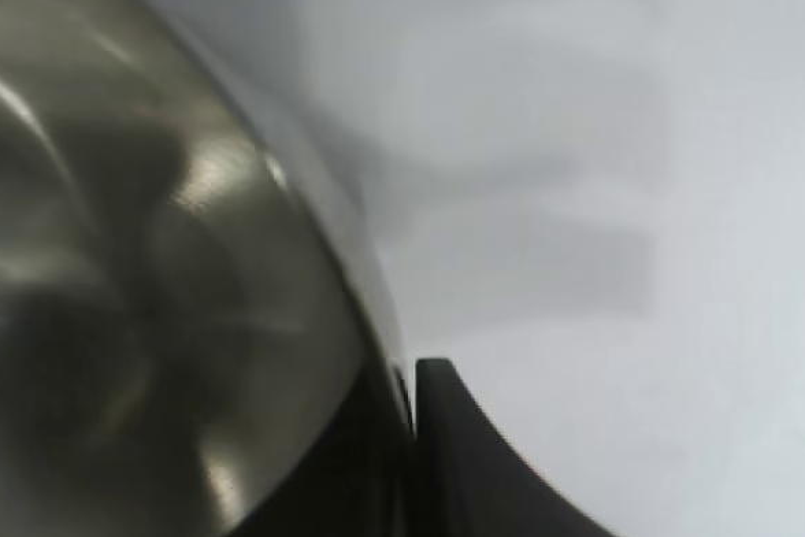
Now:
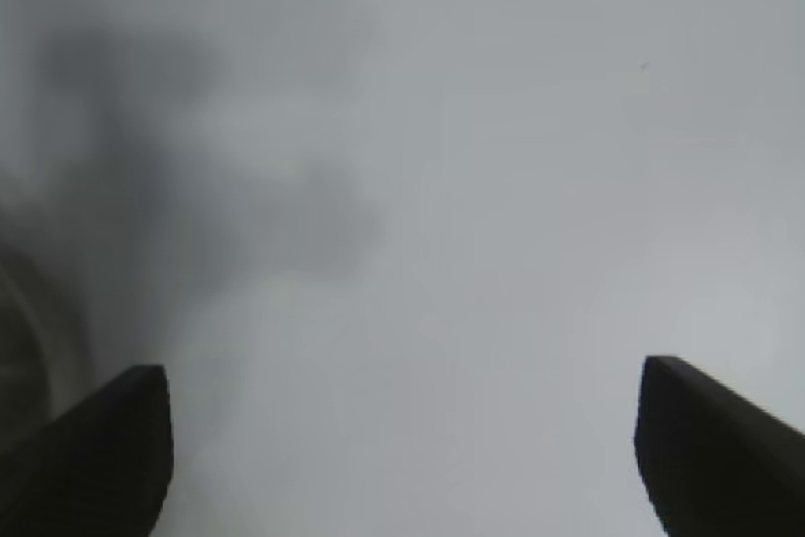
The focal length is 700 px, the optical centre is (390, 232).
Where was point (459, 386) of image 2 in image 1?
out of view
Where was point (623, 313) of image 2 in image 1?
out of view
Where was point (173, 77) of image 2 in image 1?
out of view
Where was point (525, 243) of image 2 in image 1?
out of view
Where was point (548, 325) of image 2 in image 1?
out of view
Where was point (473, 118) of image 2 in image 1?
out of view
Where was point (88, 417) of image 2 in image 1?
on the gripper
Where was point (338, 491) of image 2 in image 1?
out of view
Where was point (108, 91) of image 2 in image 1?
out of view
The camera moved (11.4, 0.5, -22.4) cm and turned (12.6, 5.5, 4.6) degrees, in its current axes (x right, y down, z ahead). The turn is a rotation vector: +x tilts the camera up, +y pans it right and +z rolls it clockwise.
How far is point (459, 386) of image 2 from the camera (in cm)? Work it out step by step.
Match in image 1: out of view, so can't triangulate
Depth by eye ≈ 38.9 cm
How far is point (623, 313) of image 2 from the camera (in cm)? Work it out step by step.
Match in image 1: out of view, so can't triangulate
Depth by eye ≈ 38.0 cm
